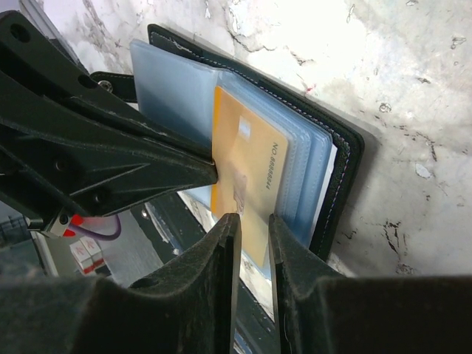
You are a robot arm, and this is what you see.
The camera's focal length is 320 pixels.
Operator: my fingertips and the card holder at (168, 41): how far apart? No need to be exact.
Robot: 5 inches
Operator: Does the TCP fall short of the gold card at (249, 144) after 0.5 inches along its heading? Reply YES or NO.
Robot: YES
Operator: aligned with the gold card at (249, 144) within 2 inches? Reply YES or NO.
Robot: YES
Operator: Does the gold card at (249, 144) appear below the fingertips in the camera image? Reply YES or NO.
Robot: NO
